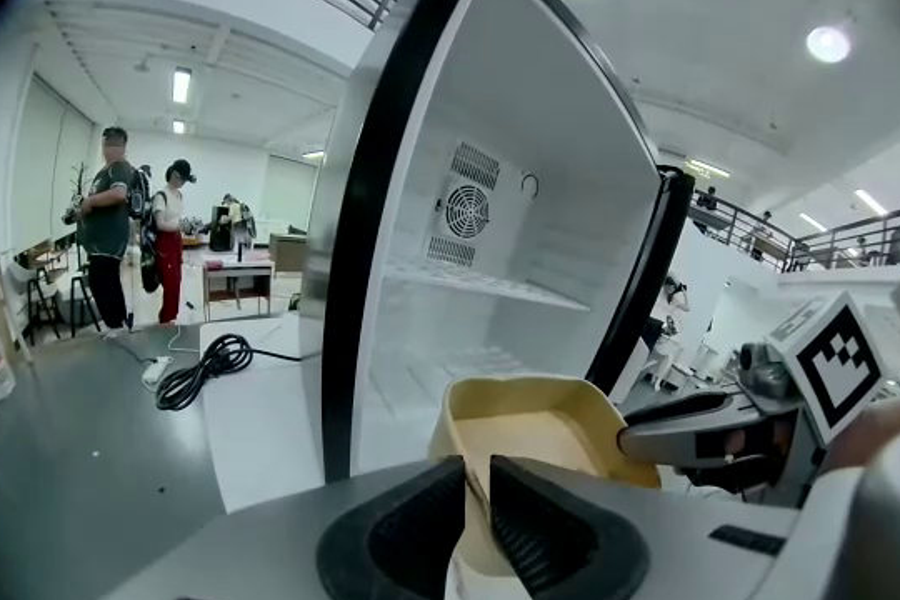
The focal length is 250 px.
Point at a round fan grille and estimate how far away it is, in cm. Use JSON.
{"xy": [467, 205], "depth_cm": 36.3}
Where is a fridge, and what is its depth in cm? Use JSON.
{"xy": [497, 220], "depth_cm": 42.2}
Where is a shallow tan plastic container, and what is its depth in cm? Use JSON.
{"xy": [560, 422], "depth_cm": 19.7}
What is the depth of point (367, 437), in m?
0.237
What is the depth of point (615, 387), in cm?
42.5
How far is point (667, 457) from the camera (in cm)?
13.8
